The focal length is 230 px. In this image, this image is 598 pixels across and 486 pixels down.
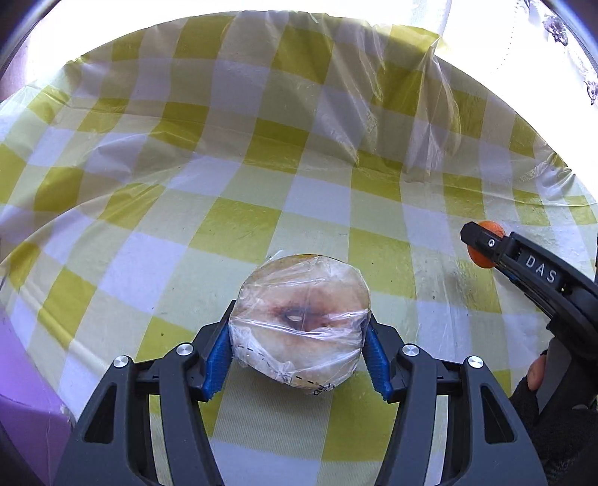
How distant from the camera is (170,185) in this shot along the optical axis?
0.745ft

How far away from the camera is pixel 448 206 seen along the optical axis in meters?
0.266

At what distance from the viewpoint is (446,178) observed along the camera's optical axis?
0.261 metres

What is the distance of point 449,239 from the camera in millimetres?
249

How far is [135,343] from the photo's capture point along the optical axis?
0.418ft

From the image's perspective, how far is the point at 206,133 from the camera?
0.778ft

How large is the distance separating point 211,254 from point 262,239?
0.048 metres

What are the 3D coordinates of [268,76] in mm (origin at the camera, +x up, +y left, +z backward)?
(183, 34, -195)

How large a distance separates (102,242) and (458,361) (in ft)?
1.173

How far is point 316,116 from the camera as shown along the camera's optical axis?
0.224m

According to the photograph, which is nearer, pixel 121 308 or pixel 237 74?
pixel 121 308

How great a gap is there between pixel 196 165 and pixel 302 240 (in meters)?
0.161

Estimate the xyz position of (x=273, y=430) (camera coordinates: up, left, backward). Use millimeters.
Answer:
(-115, 17, -111)

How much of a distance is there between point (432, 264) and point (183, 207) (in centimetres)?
27.2

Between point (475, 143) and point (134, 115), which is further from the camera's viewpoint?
point (475, 143)

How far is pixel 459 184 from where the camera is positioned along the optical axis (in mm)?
261

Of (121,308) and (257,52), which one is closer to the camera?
(121,308)

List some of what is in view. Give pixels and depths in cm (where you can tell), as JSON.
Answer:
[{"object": "checked tablecloth", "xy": [232, 179], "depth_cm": 25.1}, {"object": "orange", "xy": [490, 228]}]
